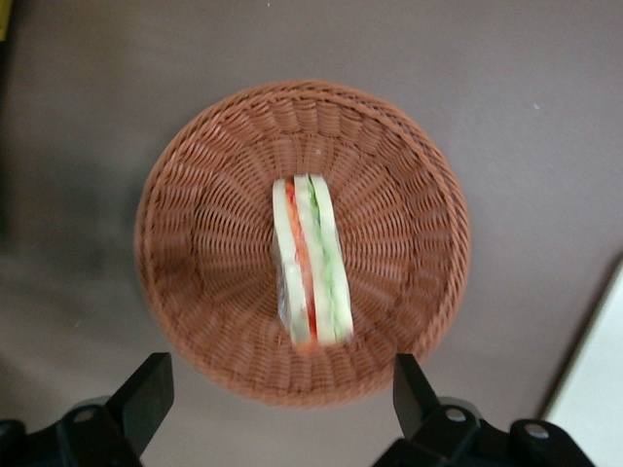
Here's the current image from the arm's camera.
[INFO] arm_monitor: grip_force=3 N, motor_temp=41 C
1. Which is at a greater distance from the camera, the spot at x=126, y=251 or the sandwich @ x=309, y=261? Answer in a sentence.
Between the sandwich @ x=309, y=261 and the spot at x=126, y=251, the one that lies farther from the camera is the spot at x=126, y=251.
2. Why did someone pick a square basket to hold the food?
The basket is round, not square.
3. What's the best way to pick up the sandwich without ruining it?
Grip it gently, without squashing it.
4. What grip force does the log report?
3 N
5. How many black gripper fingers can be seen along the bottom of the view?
There are two black gripper fingers.
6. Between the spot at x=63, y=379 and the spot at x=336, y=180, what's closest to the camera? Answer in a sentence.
In this photo, of the spot at x=63, y=379 and the spot at x=336, y=180, the one closer to the camera is the spot at x=336, y=180.
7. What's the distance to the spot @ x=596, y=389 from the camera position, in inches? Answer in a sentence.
The spot @ x=596, y=389 sits 15.7 inches from the camera.
